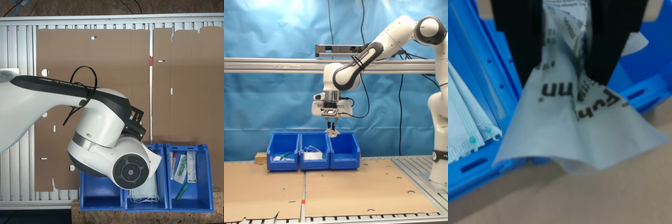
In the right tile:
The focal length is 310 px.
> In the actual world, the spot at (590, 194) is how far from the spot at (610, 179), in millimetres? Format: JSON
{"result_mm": 24}
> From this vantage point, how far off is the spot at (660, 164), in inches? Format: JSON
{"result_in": 12.4}
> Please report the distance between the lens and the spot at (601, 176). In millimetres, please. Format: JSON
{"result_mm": 307}
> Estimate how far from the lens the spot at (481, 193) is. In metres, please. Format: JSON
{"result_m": 0.295}
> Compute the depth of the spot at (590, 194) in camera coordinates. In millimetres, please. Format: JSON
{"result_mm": 298}
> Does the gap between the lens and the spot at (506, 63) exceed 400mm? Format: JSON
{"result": false}
